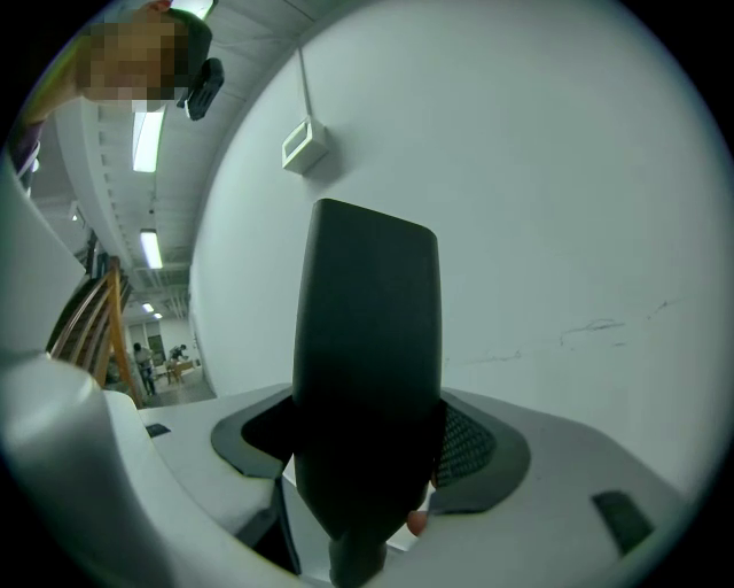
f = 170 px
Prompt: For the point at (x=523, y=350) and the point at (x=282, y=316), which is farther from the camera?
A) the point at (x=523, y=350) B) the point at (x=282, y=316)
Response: B)

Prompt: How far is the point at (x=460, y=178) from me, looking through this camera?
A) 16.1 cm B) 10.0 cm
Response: A)

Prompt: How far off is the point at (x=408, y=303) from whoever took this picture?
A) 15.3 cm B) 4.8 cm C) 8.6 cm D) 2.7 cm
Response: C)

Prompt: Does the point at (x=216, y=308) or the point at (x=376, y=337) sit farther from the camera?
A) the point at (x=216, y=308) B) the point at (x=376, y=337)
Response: A)

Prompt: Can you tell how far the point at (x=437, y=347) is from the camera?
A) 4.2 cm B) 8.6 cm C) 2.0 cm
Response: B)

